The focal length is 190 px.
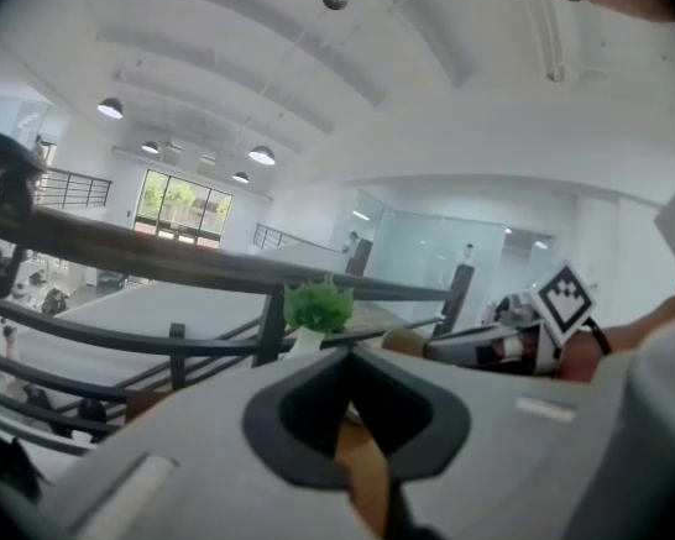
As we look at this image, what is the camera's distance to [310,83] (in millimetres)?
2441

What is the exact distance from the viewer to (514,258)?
3871 mm

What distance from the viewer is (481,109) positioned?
1318 mm

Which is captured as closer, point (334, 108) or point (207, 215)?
point (334, 108)

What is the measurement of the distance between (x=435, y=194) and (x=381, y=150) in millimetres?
1993

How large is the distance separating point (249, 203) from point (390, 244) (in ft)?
16.66

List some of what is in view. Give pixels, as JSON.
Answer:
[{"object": "bowl", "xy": [365, 475]}]

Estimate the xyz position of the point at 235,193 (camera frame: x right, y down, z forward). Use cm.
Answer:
(-355.9, -260.8, 571.0)

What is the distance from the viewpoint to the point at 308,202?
4405mm

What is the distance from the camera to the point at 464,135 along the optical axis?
1.50m

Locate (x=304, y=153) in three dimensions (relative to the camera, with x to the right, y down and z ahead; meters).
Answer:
(-0.924, -3.181, 4.536)

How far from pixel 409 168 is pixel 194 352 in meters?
2.52

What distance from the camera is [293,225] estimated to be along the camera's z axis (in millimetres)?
4786

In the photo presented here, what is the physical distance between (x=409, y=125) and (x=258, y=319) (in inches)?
126.28

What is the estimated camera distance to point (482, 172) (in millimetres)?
1362

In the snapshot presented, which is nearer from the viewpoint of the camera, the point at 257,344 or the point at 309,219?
the point at 257,344

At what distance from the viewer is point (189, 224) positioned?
5.34 m

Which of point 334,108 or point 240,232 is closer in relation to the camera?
point 334,108
